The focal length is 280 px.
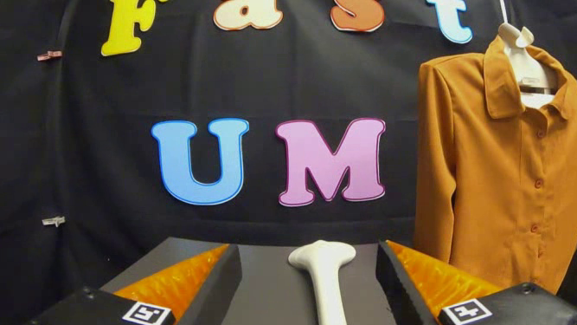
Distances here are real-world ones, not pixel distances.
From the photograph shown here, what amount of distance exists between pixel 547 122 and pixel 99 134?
49.35 inches

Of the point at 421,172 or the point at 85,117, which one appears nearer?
the point at 421,172

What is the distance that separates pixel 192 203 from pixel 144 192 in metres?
0.182

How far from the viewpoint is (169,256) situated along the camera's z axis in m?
0.499

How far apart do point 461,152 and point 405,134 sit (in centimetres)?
54.4

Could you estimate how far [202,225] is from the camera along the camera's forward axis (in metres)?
0.921

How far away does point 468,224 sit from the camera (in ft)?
1.211

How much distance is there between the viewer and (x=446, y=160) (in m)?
0.380

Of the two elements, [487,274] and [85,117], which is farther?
[85,117]

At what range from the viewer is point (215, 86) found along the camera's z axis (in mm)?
864

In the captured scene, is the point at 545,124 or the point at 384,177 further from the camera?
the point at 384,177

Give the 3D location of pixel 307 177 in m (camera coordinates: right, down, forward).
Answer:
(0.060, 0.055, 0.906)

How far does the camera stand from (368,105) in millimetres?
876

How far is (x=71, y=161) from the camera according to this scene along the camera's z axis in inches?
34.30

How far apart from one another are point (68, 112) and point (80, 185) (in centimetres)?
32.2

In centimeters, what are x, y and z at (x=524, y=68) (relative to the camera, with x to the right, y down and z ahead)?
(42.2, -17.8, 34.8)

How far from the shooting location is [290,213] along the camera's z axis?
3.019ft
